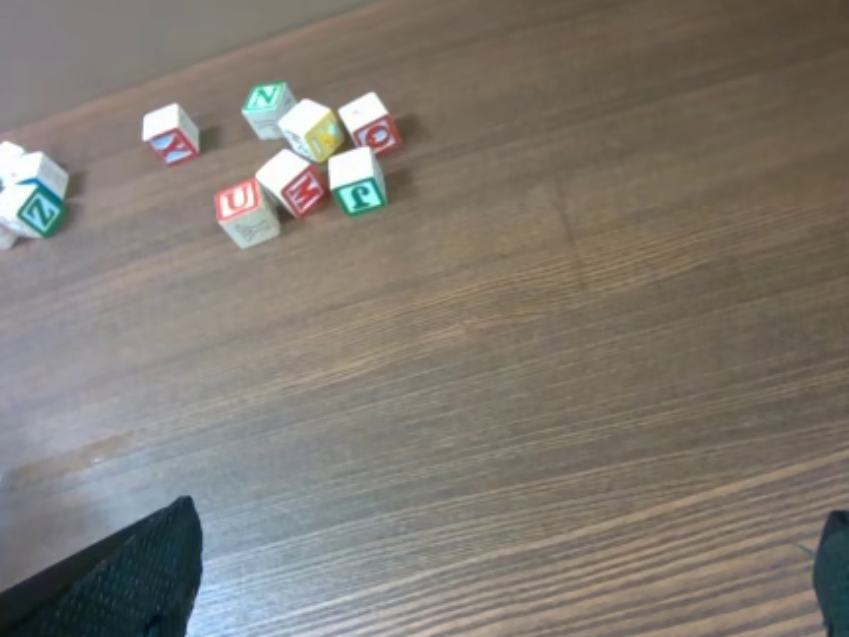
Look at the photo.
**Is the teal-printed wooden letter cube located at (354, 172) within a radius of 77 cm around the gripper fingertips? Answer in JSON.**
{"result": true}

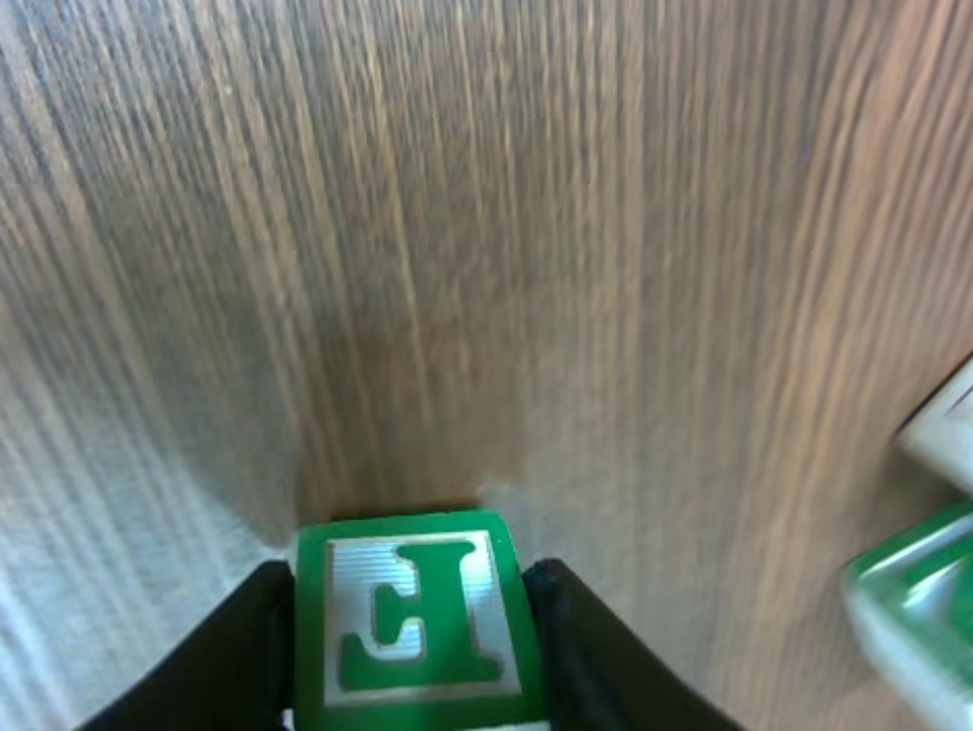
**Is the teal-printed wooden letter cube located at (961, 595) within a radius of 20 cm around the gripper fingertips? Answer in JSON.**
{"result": true}

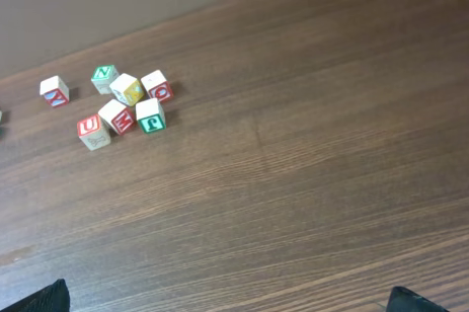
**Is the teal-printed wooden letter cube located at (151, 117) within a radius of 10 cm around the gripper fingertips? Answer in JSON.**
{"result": false}

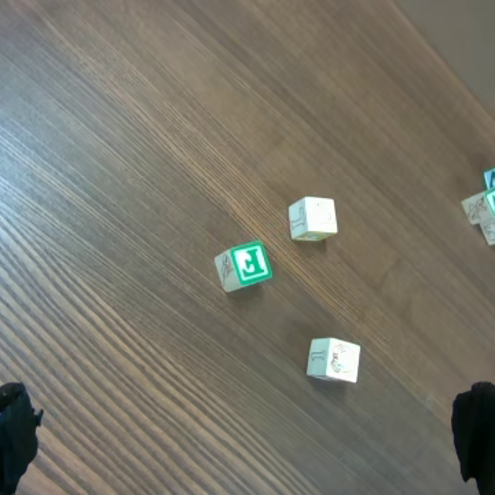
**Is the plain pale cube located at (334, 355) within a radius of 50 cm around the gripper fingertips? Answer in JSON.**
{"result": true}

